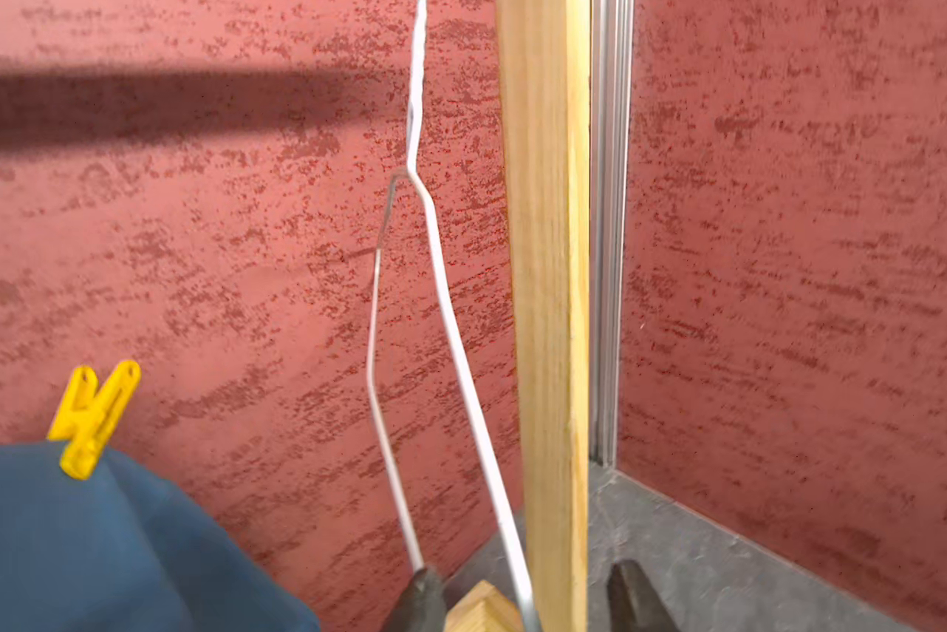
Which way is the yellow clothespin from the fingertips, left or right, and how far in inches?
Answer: 7.7 inches to the left or so.
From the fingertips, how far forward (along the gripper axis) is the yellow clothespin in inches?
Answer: About 4.5 inches.
